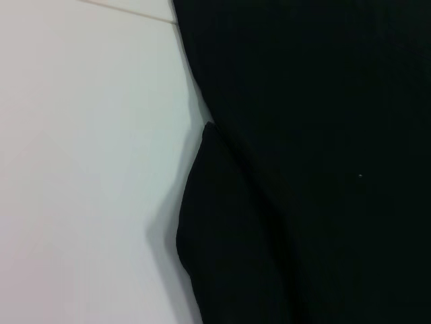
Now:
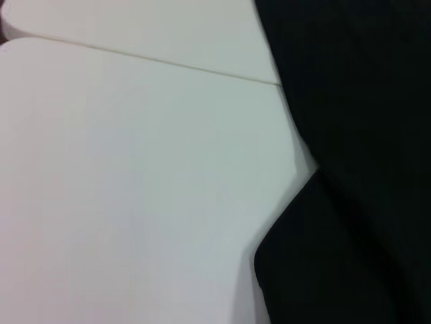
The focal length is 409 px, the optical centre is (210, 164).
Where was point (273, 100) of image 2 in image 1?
[168, 40]
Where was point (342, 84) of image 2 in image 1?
[243, 27]
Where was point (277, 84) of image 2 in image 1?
[172, 22]
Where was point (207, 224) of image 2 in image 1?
[80, 169]
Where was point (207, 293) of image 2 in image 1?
[76, 242]
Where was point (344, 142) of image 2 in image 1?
[241, 85]
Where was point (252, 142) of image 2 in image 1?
[141, 83]
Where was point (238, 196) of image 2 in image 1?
[120, 139]
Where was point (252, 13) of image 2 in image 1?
out of view
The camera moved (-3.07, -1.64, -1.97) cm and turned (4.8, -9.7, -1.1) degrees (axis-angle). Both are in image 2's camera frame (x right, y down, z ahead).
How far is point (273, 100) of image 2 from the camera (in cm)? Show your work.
Same point in image 1: (168, 40)
Lens distortion: small
With the camera's turn undone = (168, 40) rotated by (-4.8, 9.7, 1.1) degrees = (240, 77)
Shift in x = 240 - 273 = -33 px
Pixels from centre = 240 - 210 = 30 px
Depth = (focal length · move right - pixels from centre · move ahead) / shift = (409 · (-3.07) - 30 · (-1.97)) / (-33) = (-1255.63 - (-59.1)) / (-33) = -1196.53 / (-33) = 36.3 cm
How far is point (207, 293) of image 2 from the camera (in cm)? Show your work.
Same point in image 1: (76, 242)
Lens distortion: small
With the camera's turn undone = (76, 242) rotated by (-4.8, 9.7, 1.1) degrees = (146, 272)
Shift in x = 146 - 207 = -61 px
Pixels from centre = 146 - 210 = -64 px
Depth = (focal length · move right - pixels from centre · move ahead) / shift = (409 · (-3.07) - (-64) · (-1.97)) / (-61) = (-1255.63 - 126.08) / (-61) = -1381.71 / (-61) = 22.7 cm
